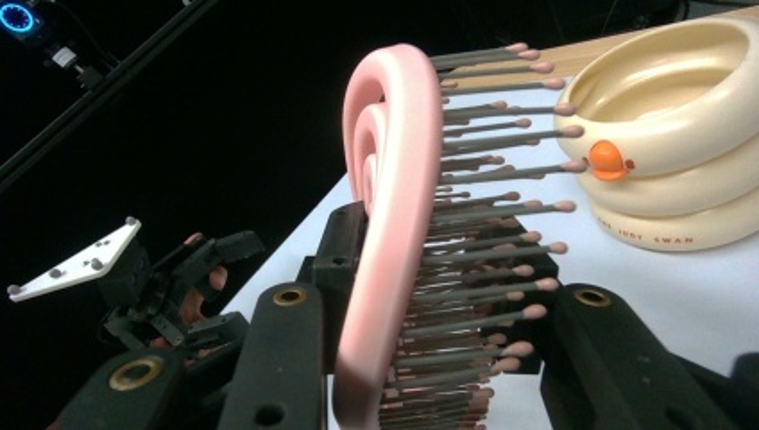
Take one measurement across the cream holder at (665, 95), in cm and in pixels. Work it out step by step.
Actual size: about 12.6 cm
Edge pixels: (656, 29), (656, 249)
Apparent size = 249 - 29 = 220 px
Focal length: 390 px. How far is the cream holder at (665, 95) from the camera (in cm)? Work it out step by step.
Depth = focal length * actual size / apparent size = 390 * 12.6 / 220 = 22.3 cm
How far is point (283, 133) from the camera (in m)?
1.189
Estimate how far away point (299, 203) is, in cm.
126.5
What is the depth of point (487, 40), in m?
1.406
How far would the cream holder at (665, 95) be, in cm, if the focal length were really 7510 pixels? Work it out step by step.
Depth = focal length * actual size / apparent size = 7510 * 12.6 / 220 = 430.1 cm
